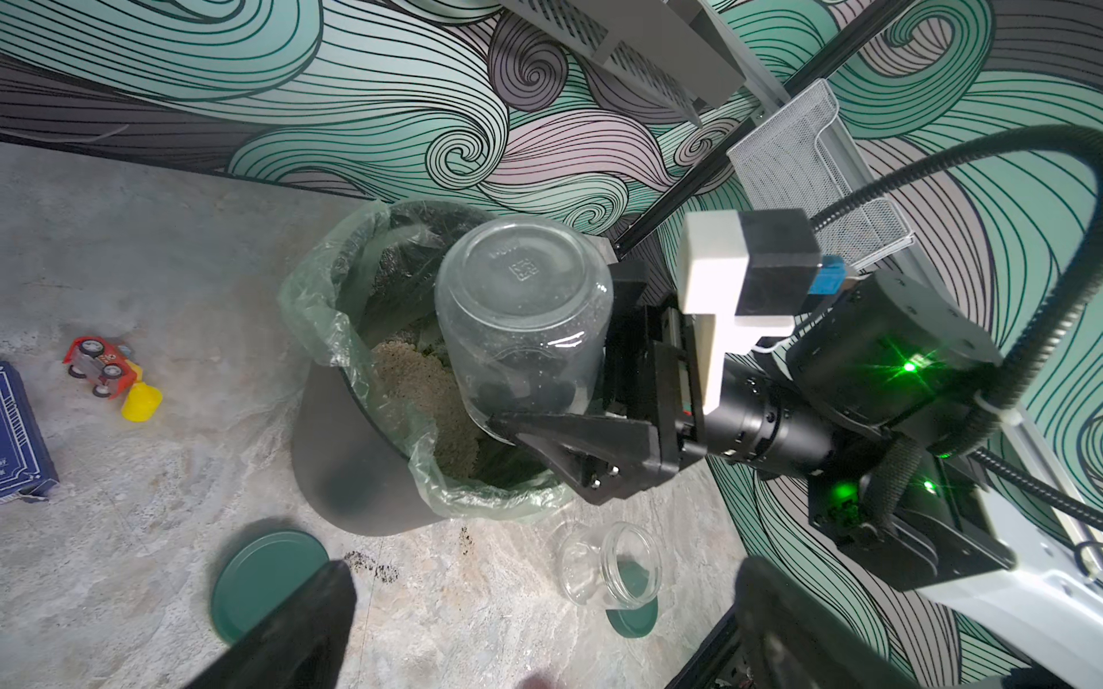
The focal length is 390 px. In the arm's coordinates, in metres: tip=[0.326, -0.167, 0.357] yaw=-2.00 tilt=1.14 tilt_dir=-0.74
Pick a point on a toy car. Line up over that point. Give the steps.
Toy car: at (97, 364)
Where the gripper would land: (323, 605)
Offset right in the image ≈ -0.207 m
Offset up in the image ≈ 0.149 m
Image right, in the arm's axes = (cos(yaw), sin(yaw)) = (cos(-2.00), sin(-2.00)) = (-0.416, -0.909)
Image up, in the arm's axes = (-sin(yaw), cos(yaw)) = (0.909, -0.416)
Move = offset right × image right + offset up × image up = -0.207 × (-0.416, -0.909) + 0.149 × (0.909, -0.416) = (0.222, 0.126) m
New position = tip + move = (0.326, -0.167) + (0.222, 0.126) = (0.548, -0.041) m
Distance to move = √(0.222² + 0.126²) = 0.255 m
Lined up before the move (within 0.02 m)? 0.255 ≥ 0.02, so no
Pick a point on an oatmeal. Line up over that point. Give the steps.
Oatmeal: at (417, 387)
Where the gripper would land: (323, 605)
Offset right in the image ≈ 0.028 m
Offset up in the image ≈ 0.177 m
Image right, in the arm's axes = (cos(yaw), sin(yaw)) = (cos(-2.00), sin(-2.00)) = (-0.416, -0.909)
Image up, in the arm's axes = (-sin(yaw), cos(yaw)) = (0.909, -0.416)
Move = offset right × image right + offset up × image up = 0.028 × (-0.416, -0.909) + 0.177 × (0.909, -0.416) = (0.149, -0.099) m
New position = tip + move = (0.326, -0.167) + (0.149, -0.099) = (0.475, -0.266) m
Distance to move = √(0.149² + (-0.099)²) = 0.179 m
Lined up before the move (within 0.02 m)? 0.179 ≥ 0.02, so no
